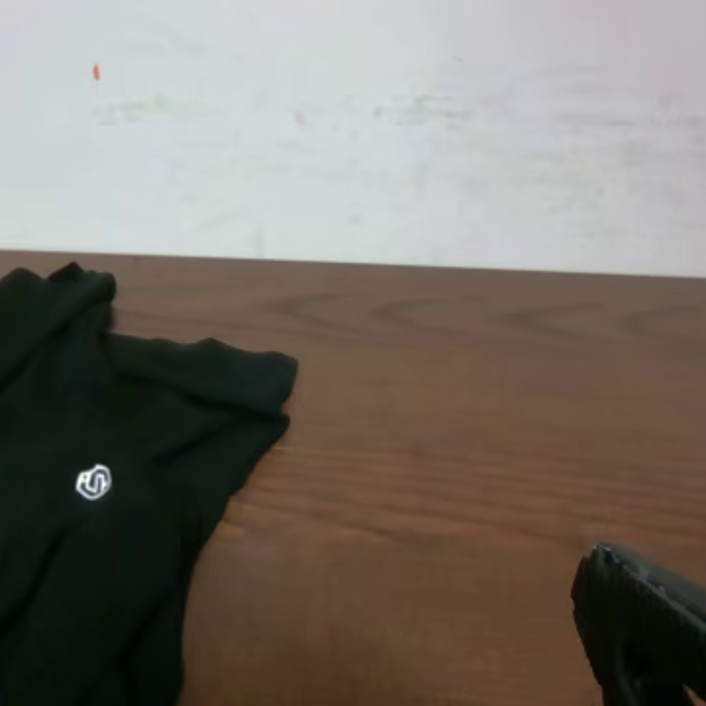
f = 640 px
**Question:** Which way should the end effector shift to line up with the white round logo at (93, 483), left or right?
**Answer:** Looks like left.

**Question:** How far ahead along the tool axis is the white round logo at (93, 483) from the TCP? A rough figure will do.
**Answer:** 0.18 metres along the approach axis.

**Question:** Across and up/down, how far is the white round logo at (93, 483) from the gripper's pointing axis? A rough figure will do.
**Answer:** The gripper should go 0.09 metres to the left and 0.12 metres down.

